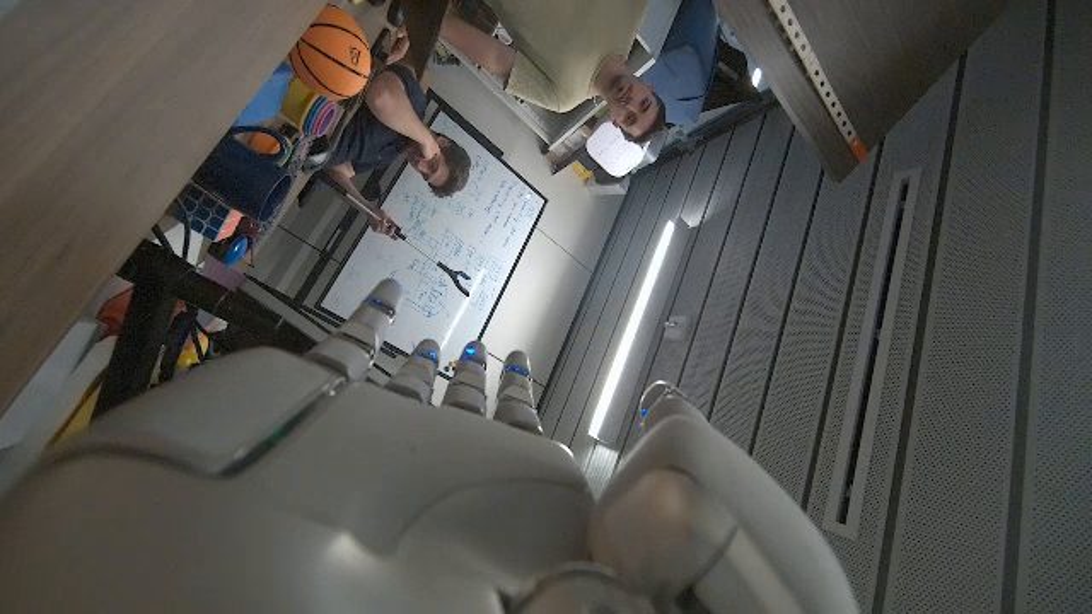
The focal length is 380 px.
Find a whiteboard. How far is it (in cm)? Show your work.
Pixel: (471, 227)
Edge pixels: (388, 336), (498, 160)
Size in pixels = √((498 − 388)² + (336 − 160)²) = 208 px
Real size ≈ 106.0 cm
Depth = focal length × real size ÷ size in pixels = 380 × 106.0 ÷ 208 = 193.7 cm
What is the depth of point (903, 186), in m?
1.296
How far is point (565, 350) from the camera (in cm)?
253.0
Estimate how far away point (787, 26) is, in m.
1.192
